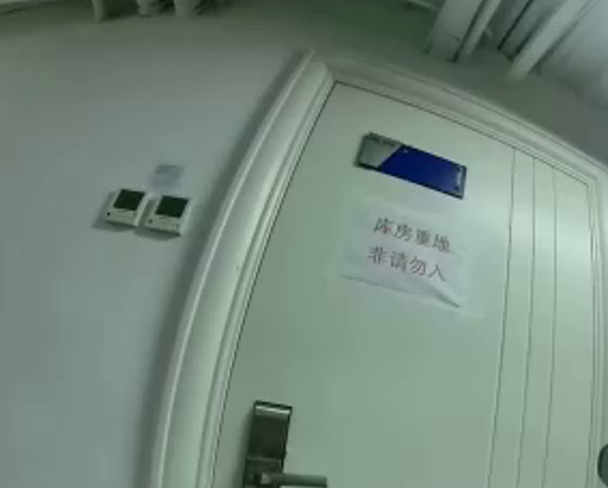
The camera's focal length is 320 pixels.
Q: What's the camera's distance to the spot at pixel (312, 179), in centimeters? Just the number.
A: 82.5
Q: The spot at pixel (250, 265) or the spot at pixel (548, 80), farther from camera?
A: spot at pixel (548, 80)
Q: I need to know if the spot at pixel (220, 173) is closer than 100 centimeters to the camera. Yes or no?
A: yes
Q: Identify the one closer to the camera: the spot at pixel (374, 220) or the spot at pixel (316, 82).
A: spot at pixel (374, 220)
